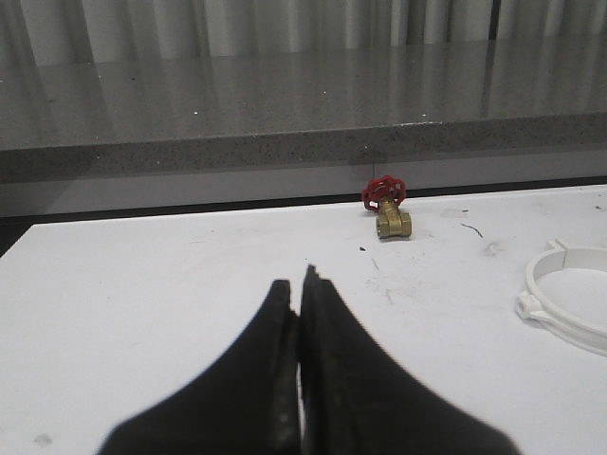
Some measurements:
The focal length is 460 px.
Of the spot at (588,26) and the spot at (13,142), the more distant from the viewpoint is the spot at (588,26).
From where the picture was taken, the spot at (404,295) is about 412 mm away.
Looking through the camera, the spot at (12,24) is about 1079 mm away.
